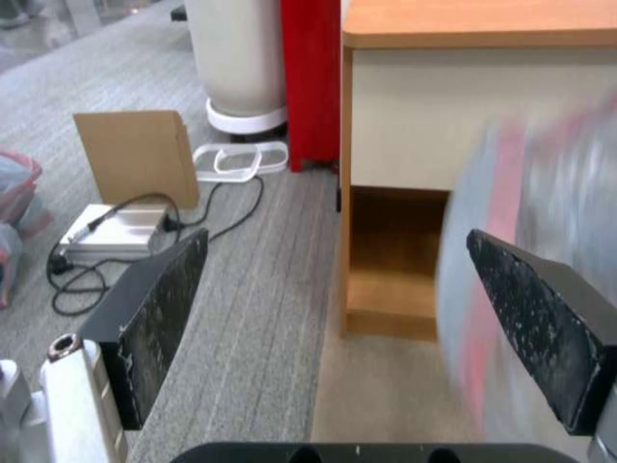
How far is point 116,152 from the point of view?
88.8 centimetres

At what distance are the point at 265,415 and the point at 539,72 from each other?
547 millimetres

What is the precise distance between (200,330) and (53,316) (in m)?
0.36

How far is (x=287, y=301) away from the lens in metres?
0.71

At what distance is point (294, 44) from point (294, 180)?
0.30m

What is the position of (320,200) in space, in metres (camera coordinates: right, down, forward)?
(0.035, -0.069, 0.939)

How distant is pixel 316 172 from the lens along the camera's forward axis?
3.394 ft

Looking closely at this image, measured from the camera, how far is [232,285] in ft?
2.46

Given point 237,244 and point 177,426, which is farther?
point 237,244

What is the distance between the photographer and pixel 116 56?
6.791ft

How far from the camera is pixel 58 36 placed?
97.93 inches

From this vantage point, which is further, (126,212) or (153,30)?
(153,30)

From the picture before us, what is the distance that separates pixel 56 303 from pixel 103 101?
3.635ft

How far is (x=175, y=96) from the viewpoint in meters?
1.55

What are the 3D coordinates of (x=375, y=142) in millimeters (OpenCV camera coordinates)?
(92, -91, 430)

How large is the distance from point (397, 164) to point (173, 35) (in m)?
2.46

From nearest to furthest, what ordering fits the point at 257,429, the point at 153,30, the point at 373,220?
the point at 257,429
the point at 373,220
the point at 153,30

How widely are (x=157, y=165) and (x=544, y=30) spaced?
0.88 m

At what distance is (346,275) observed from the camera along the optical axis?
0.57 metres

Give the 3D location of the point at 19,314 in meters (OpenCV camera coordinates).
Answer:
(-0.672, 0.146, 0.725)

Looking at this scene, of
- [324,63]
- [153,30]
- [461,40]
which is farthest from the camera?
[153,30]

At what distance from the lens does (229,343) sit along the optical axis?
0.65 metres

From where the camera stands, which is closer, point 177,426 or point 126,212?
point 177,426
